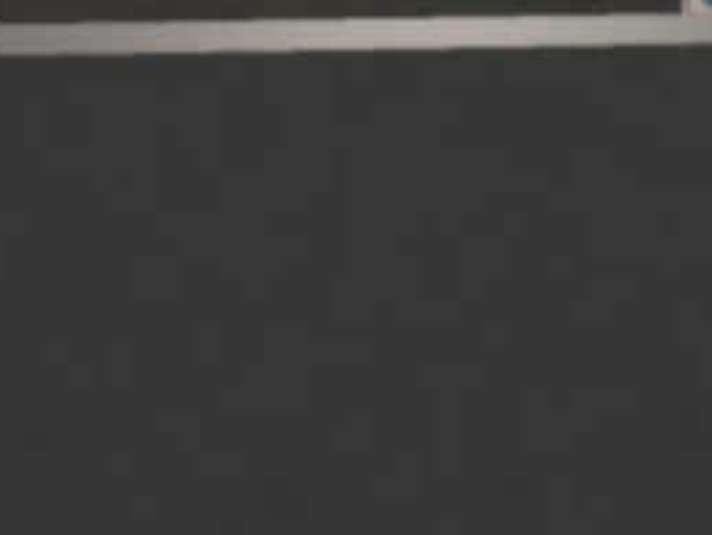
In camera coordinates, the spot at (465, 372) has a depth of 0.49 m.
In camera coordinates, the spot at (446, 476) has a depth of 0.51 m.
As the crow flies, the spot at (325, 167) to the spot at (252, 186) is 0.02 m.
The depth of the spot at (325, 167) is 0.47 m.
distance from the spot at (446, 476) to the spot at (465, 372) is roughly 0.03 m
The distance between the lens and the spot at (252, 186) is 0.47 m.
